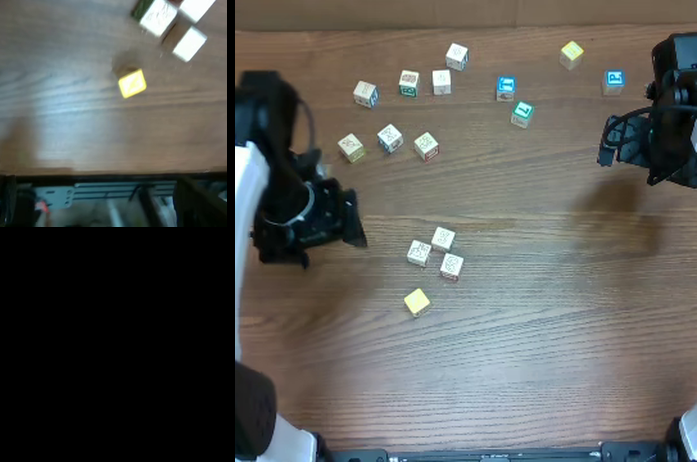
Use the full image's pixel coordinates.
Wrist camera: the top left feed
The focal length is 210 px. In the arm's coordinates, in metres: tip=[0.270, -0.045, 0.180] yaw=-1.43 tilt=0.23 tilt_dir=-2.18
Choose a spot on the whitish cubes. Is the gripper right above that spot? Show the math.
Whitish cubes: at (189, 43)
Where the gripper would land: (60, 52)
Error right in the picture: about 0.148 m
Error up in the picture: about 0.015 m
Picture right, in the arm's axes = (cos(yaw), sin(yaw)) = (cos(-1.43), sin(-1.43)) = (0.140, -0.990)
Picture up, in the arm's axes = (-sin(yaw), cos(yaw)) = (0.990, 0.140)
Move = error right * picture right + error up * picture up = 0.148 * (0.140, -0.990) + 0.015 * (0.990, 0.140) = (0.036, -0.144) m
Goal = tip + move = (0.270, -0.045) + (0.036, -0.144) = (0.306, -0.189) m
Length of the move = sqrt(0.036^2 + (-0.144)^2) = 0.148 m
Lined up (within 0.02 m)? 0.148 >= 0.02, so no
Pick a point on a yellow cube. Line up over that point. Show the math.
Yellow cube: at (132, 83)
Where the gripper would land: (60, 52)
Error right in the picture: about 0.085 m
Error up in the picture: about -0.032 m
Picture right, in the arm's axes = (cos(yaw), sin(yaw)) = (cos(-1.43), sin(-1.43)) = (0.140, -0.990)
Picture up, in the arm's axes = (-sin(yaw), cos(yaw)) = (0.990, 0.140)
Move = error right * picture right + error up * picture up = 0.085 * (0.140, -0.990) + (-0.032) * (0.990, 0.140) = (-0.020, -0.089) m
Goal = tip + move = (0.270, -0.045) + (-0.020, -0.089) = (0.250, -0.134) m
Length of the move = sqrt((-0.020)^2 + (-0.089)^2) = 0.091 m
Lined up before the move (within 0.02 m)? 0.091 >= 0.02, so no
